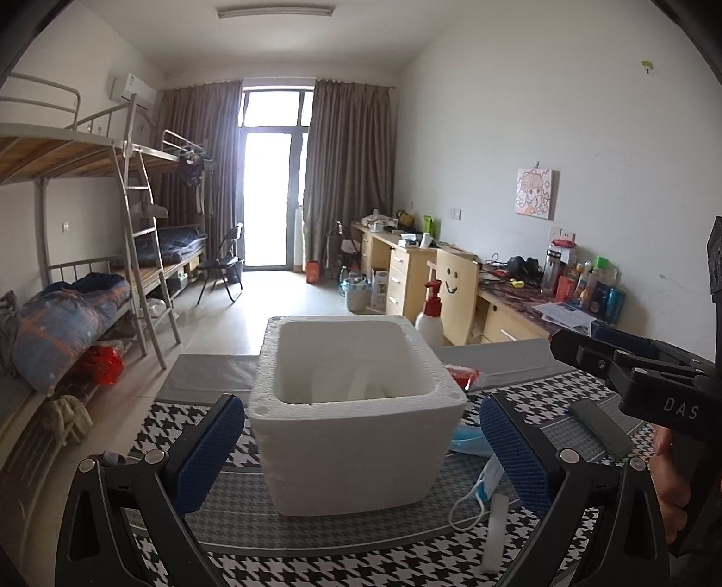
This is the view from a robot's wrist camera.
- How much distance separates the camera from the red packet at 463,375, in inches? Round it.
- About 19in.
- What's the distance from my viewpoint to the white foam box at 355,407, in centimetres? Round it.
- Approximately 20cm.
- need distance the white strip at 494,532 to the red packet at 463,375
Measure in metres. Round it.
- Around 0.30m, point to point.
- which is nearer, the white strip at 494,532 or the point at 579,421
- The white strip at 494,532 is nearer.
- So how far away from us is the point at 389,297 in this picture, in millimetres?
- Looks like 2361mm.
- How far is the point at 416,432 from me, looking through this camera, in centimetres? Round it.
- Its depth is about 21cm.
